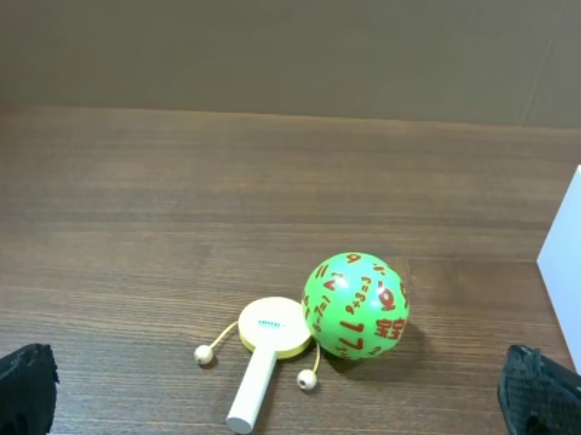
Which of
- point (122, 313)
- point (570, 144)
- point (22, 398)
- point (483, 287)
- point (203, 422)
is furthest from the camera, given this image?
point (570, 144)

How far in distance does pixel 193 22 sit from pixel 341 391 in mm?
467

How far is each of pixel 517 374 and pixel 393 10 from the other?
0.531 m

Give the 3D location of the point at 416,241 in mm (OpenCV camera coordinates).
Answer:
(109, 21, 408)

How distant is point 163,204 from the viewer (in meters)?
0.444

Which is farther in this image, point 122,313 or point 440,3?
point 440,3

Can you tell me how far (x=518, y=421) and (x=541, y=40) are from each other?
583 millimetres

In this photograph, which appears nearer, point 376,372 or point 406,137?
point 376,372

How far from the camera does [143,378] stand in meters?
0.287

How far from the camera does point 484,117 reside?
611 mm

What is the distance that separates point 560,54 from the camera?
1.828 feet

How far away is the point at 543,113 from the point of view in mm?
602

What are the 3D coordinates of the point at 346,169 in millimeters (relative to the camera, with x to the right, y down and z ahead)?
(61, -53, 510)

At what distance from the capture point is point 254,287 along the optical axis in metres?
0.356

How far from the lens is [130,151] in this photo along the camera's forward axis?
0.530 meters

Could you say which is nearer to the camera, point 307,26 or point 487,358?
point 487,358

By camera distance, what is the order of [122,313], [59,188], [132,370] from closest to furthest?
[132,370] < [122,313] < [59,188]

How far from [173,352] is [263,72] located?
40.2 centimetres

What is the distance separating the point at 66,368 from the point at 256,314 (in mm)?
125

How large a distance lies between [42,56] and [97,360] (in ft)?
1.557

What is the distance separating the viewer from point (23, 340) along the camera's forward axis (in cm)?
30.7

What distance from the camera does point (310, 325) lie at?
28.4 centimetres

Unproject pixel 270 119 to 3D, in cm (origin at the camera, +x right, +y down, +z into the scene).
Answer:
(-2.7, -13.1, 61.3)
